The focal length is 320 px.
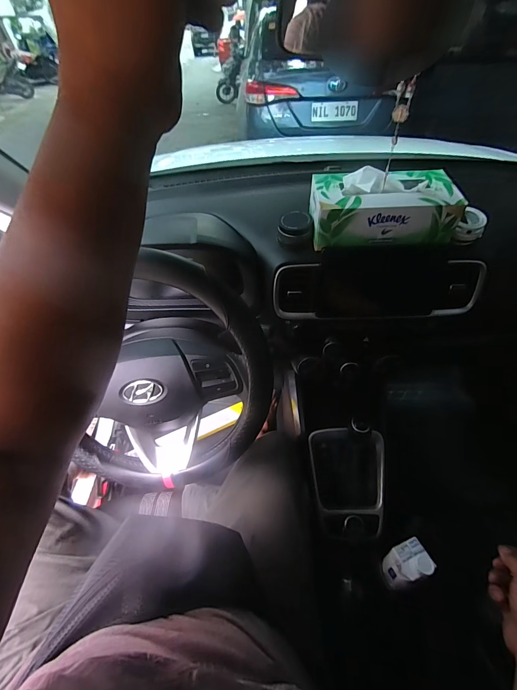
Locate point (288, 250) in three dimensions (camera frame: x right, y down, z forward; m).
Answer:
(0.052, -0.168, 0.569)

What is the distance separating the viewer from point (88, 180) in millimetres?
177

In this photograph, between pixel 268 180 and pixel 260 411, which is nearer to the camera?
pixel 260 411

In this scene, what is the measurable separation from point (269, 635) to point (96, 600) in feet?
0.602

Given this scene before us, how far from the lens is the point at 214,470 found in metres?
0.492

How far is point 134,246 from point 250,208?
0.482 metres

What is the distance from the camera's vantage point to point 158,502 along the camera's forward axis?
67.4 cm

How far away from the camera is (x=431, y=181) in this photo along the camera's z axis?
20.22 inches

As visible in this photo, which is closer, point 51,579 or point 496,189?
point 51,579

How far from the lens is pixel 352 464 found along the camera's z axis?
2.273ft

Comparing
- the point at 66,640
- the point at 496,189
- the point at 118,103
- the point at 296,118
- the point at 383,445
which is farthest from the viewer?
the point at 296,118

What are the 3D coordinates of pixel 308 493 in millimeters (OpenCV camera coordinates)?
(106, 316, 680)

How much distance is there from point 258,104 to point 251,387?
2.651 metres

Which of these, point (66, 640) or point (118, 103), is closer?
point (118, 103)

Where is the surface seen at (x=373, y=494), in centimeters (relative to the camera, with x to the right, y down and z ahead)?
(24.4, 31.6, 68.0)

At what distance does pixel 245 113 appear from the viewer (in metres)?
2.411

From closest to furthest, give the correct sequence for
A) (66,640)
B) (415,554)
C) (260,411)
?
(66,640) → (260,411) → (415,554)

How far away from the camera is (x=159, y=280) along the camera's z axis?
0.397 metres

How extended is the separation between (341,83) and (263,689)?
9.384 ft

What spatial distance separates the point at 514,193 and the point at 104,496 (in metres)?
1.379

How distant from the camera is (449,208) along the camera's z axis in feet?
1.566

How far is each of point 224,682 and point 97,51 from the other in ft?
1.416

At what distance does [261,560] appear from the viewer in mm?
488
